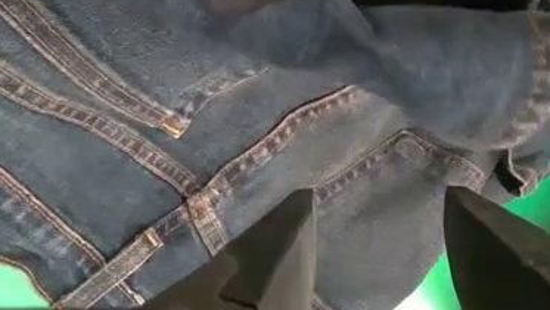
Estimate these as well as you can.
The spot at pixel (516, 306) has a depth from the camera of 7.1 centimetres.
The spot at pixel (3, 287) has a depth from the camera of 28.9 centimetres.
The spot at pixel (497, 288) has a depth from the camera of 7.7 centimetres.
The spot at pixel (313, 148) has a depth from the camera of 29.5 centimetres.
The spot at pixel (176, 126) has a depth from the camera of 26.4 centimetres.
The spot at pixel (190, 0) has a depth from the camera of 23.1 centimetres.
